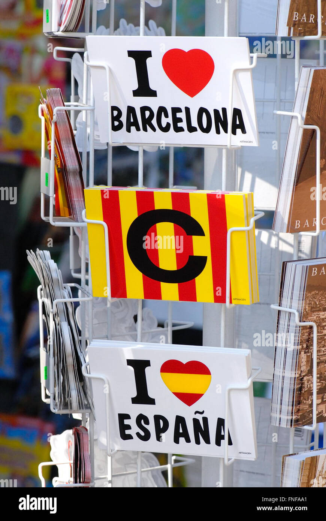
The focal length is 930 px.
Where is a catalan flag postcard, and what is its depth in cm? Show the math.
Location: (172, 244)
Edges: (89, 232), (254, 256)
Size in pixels = √((254 - 89)² + (256 - 232)²) = 167 px
Physical size ≈ 15.0 cm
Distance = focal length · physical size / size in pixels = 930 · 15.0 / 167 = 83.5 cm
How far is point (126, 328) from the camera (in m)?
1.019
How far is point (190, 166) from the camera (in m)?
1.088
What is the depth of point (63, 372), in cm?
89.5
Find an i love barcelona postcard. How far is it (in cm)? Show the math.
Location: (173, 90)
Edges: (92, 80), (253, 100)
Size in pixels = √((253 - 92)² + (100 - 80)²) = 162 px
Physical size ≈ 14.3 cm
Distance = focal length · physical size / size in pixels = 930 · 14.3 / 162 = 82.1 cm
